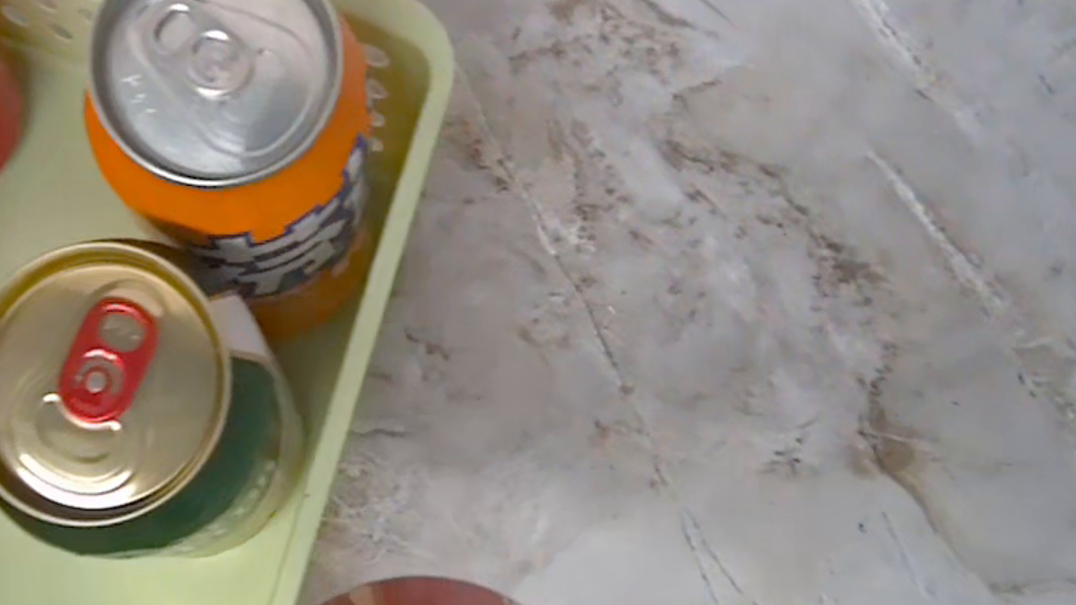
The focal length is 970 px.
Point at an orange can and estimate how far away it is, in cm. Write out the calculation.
Pixel: (228, 60)
Edge pixels: (151, 219), (348, 28)
Size in the image = √((348 - 151)² + (219 - 28)²) = 274 px
Physical size ≈ 5.8 cm
Distance = focal length · physical size / size in the image = 970 · 5.8 / 274 = 20.5 cm
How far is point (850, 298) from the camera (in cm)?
33.0
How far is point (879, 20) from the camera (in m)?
0.346
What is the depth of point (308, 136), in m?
0.204
